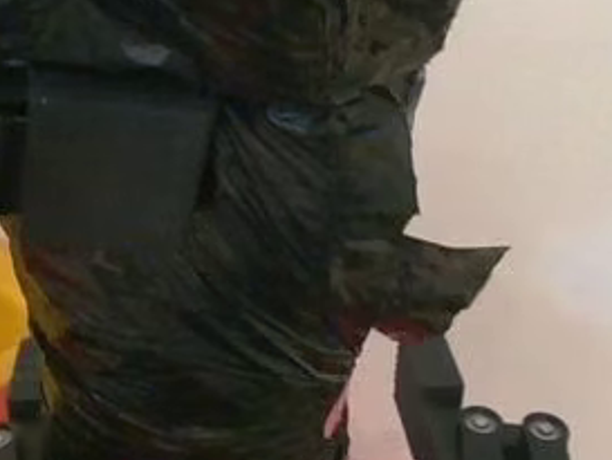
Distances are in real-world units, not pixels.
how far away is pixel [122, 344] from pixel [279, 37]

4.6 centimeters.

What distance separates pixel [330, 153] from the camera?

9.2 centimeters.

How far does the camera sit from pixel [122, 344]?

11.0 centimeters.

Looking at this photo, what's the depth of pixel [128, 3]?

8.4 centimeters.

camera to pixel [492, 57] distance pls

20.1 centimeters.

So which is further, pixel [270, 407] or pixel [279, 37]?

Pixel [270, 407].

